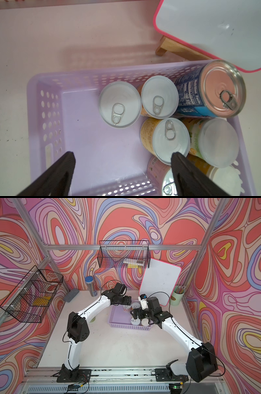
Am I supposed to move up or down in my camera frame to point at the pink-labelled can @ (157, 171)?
Looks like down.
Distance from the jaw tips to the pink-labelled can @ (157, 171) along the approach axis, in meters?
Estimated 0.063 m.
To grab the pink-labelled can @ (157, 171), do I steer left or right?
Confirmed: right.
